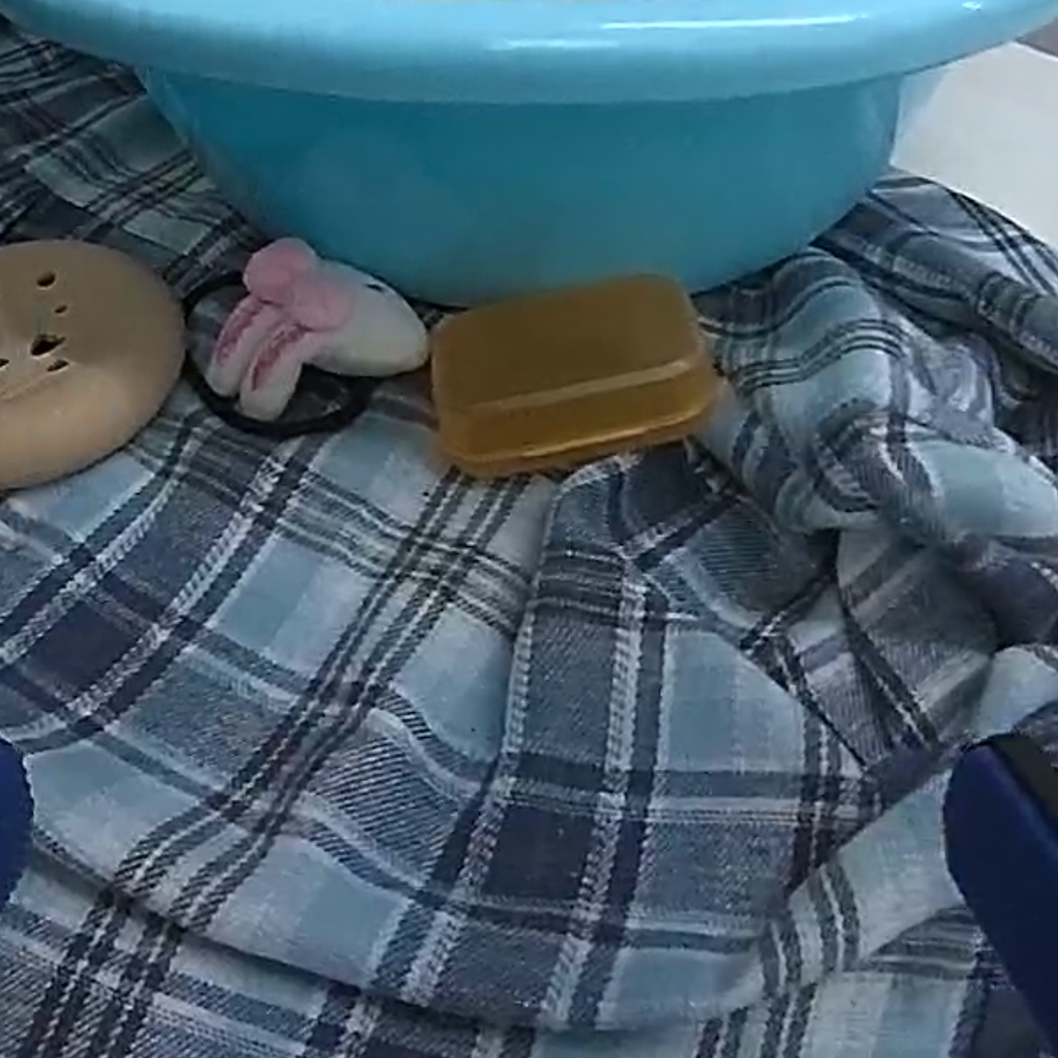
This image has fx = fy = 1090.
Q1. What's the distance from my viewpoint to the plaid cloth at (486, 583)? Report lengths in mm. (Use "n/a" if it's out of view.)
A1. 215

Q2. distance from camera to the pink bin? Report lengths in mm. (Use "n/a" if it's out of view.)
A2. n/a

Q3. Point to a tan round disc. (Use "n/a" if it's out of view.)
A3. (62, 389)

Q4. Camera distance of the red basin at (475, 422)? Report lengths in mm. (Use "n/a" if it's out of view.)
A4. n/a

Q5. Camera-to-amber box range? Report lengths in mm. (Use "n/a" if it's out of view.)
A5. 226

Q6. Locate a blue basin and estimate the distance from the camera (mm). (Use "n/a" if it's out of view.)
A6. (539, 71), 155 mm

